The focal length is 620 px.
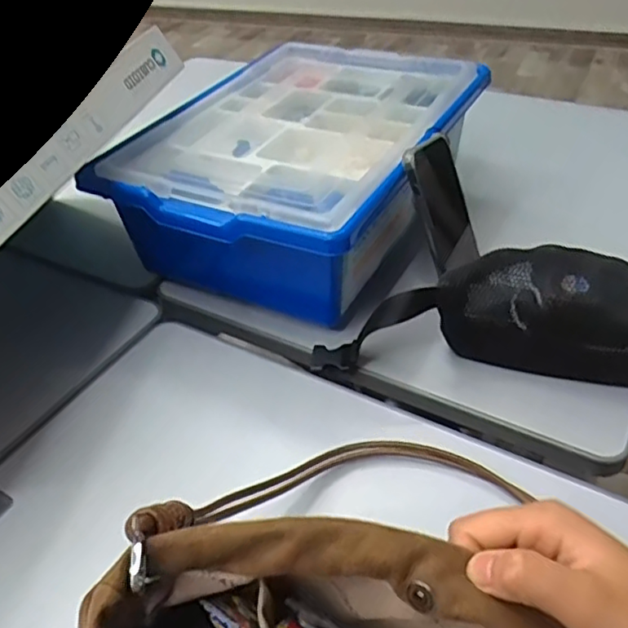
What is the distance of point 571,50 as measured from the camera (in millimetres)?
2344

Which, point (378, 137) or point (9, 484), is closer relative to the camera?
point (9, 484)

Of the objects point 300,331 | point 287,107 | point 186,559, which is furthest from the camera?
point 287,107

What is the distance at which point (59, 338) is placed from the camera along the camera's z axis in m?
0.607

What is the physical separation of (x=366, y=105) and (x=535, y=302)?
1.058 ft

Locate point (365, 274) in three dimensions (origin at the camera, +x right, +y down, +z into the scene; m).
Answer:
(0.051, -0.039, 0.608)

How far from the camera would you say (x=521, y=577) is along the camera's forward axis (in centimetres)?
24.8

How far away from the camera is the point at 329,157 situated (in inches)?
25.45

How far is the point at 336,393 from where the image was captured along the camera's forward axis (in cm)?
54.7

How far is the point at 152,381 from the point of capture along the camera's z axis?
0.566 m

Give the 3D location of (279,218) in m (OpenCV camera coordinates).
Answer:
(-0.029, -0.080, 0.512)

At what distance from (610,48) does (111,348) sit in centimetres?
224.2

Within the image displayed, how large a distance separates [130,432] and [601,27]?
95.58 inches

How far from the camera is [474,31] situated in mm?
2632

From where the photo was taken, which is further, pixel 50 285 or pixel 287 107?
pixel 287 107

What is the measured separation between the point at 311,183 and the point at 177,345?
201 millimetres

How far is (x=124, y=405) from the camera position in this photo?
1.800ft

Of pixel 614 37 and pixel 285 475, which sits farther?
pixel 614 37

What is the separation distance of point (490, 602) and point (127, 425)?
36.4 cm

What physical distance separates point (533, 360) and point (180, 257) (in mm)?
369

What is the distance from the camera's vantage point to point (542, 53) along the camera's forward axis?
247.7 centimetres

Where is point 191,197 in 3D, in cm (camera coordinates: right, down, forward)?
(-11.1, -10.5, 55.5)

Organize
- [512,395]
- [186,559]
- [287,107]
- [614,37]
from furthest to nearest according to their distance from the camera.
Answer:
1. [614,37]
2. [287,107]
3. [512,395]
4. [186,559]
